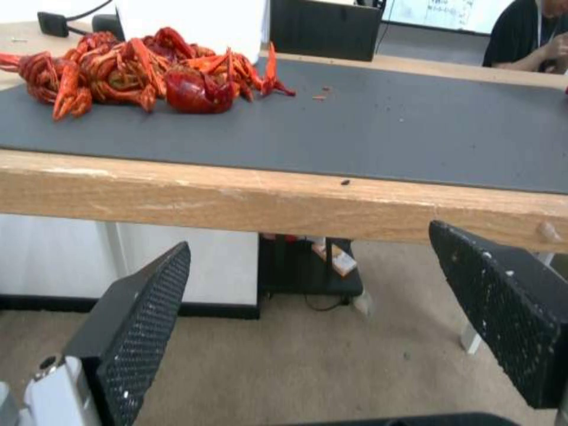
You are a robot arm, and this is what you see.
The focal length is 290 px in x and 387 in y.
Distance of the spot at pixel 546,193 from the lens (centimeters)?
18.6 cm

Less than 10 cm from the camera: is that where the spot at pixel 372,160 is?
no

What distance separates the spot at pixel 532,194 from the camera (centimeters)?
18.2 cm

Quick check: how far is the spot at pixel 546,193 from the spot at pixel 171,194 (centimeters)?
23.8 cm

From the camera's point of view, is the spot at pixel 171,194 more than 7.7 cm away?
yes

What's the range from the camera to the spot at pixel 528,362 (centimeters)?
7.1 cm

